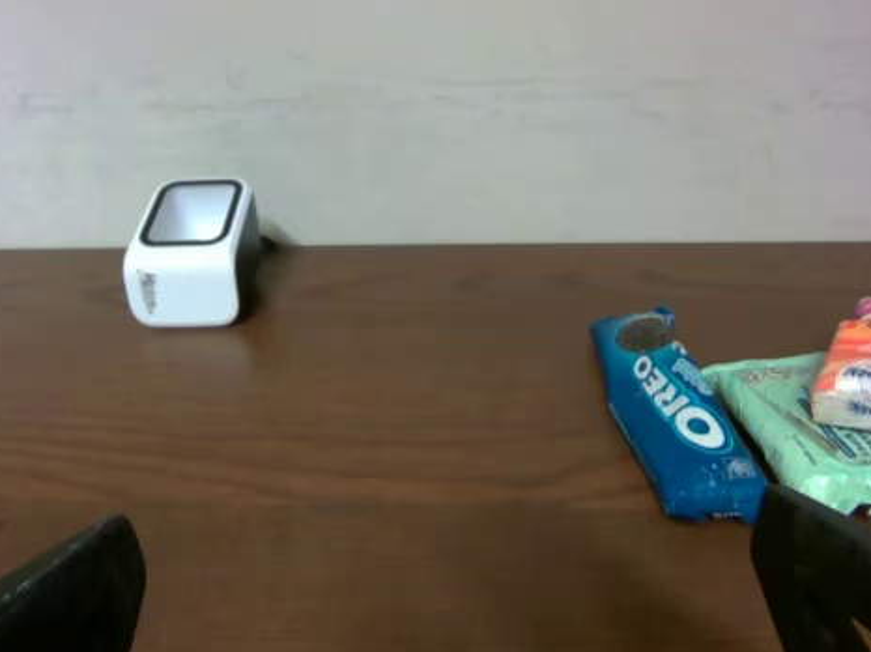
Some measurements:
Input: Listing them right to left as the camera sees them, which should I name first, the pale green packet at (853, 467) or the blue packet at (707, 477)?
Output: the pale green packet
Input: After turning this image a quarter turn counterclockwise, is the pale green packet at (853, 467) above or below the blue packet at (707, 477)?
Output: above
